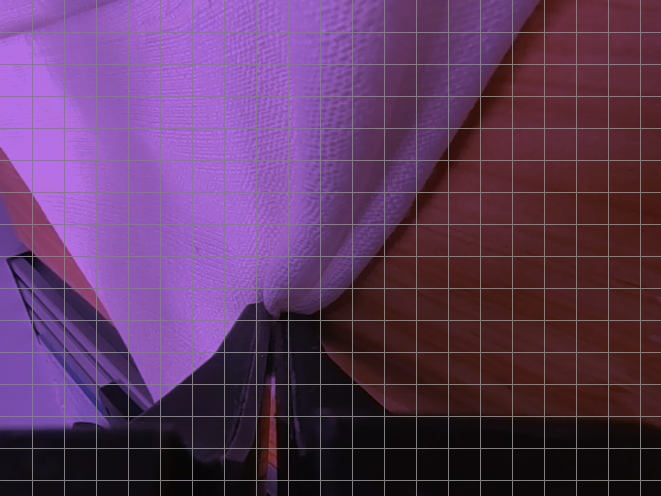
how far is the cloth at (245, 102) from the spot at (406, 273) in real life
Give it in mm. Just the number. 48
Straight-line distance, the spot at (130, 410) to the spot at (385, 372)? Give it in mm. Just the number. 228
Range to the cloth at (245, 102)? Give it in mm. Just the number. 124
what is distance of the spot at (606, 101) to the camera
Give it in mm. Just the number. 74
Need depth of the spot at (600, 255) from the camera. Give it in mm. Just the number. 82
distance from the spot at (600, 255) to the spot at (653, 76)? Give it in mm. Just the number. 23
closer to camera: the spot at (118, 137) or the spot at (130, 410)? spot at (118, 137)
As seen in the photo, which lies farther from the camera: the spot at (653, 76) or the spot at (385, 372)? spot at (385, 372)
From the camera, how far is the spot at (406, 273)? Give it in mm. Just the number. 113
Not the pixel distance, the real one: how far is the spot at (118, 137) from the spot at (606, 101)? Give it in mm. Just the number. 154
